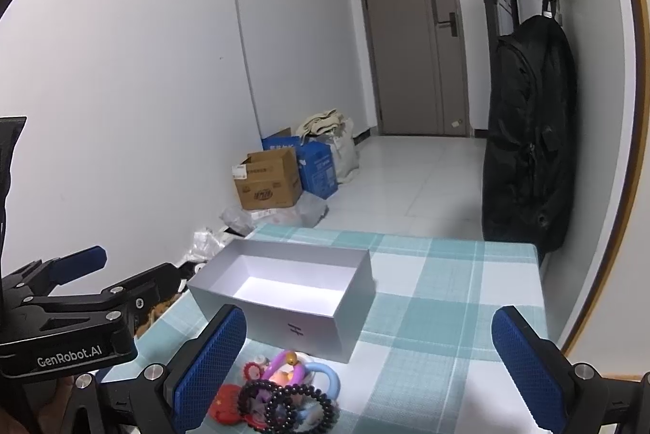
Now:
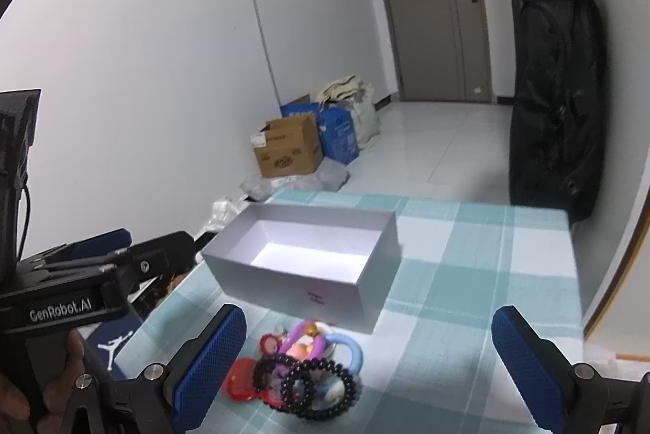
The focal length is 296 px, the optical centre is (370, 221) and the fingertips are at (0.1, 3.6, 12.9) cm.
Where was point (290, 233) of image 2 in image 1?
[270, 267]
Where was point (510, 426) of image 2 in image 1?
out of view
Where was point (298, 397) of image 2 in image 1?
[280, 420]
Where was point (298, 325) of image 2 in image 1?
[279, 355]
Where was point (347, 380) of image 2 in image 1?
[325, 404]
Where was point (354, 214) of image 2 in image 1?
[331, 251]
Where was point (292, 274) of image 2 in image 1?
[272, 307]
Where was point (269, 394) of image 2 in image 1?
[254, 417]
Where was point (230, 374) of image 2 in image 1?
[217, 397]
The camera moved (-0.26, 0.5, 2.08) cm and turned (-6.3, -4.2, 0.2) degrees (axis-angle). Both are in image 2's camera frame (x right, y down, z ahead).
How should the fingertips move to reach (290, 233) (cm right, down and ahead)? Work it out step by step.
In image 1: (270, 267)
Lens distortion: small
Corrected for the turn = (270, 267) rotated by (6.3, 4.2, -0.2) degrees = (295, 234)
Parallax in x = 295 - 290 = 5 px, too small to triangulate
Depth by eye ≈ 34.6 cm
Right of the camera ≈ -9.6 cm
Down from the camera ≈ 1.4 cm
Offset = (right, down, depth) - fingertips = (-9.6, 1.4, 34.6) - (0.1, 3.6, 12.9) = (-9.7, -2.2, 21.7) cm
Is that point where the fingertips would close? no
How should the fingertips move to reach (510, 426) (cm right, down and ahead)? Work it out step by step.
In image 1: out of view, so can't triangulate
Depth by eye ≈ 14.8 cm
Right of the camera ≈ 9.5 cm
Down from the camera ≈ 13.9 cm
Offset = (right, down, depth) - fingertips = (9.5, 13.9, 14.8) - (0.1, 3.6, 12.9) = (9.4, 10.3, 1.9) cm
Is that point where the fingertips would close? no
